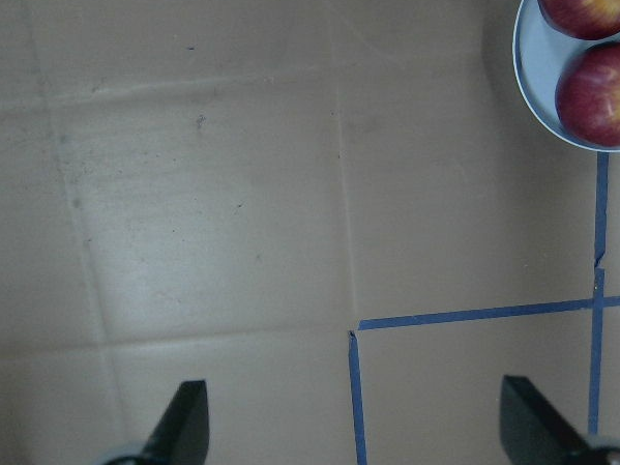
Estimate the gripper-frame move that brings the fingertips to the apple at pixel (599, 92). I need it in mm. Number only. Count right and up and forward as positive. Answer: +193, +129, +206
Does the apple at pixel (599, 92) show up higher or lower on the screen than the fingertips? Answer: higher
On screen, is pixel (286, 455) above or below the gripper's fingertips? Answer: below
